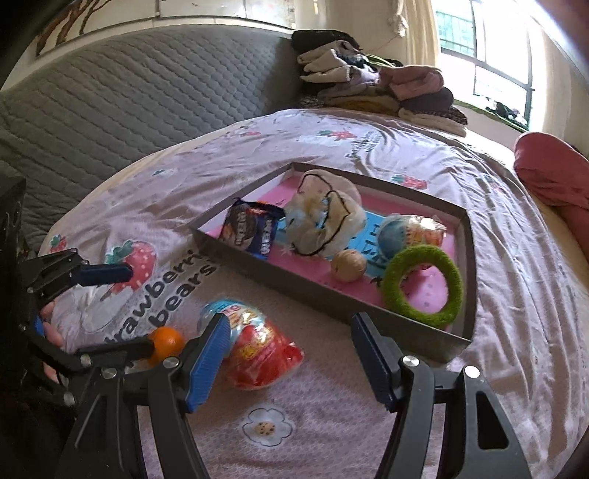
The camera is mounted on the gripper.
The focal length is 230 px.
Camera-to-cloth pouch near (324, 217) range (cm)? Tell me briefly. -> I'd say 23.6 cm.
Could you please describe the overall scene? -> The photograph shows a bed in a bright room, with a shallow box holding several small items and a few more objects lying in front of it. Black gripper jaws enter from the lower edge and the left side. Folded textiles are piled in the background near a window.
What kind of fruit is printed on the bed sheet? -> Strawberries
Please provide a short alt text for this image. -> Black gripper jaws reach over a bed on which a shallow box of assorted small objects rests.
Along the viewing direction, how far away is the tray near (405, 328) (cm)? Tell me briefly. -> Around 14.6 cm.
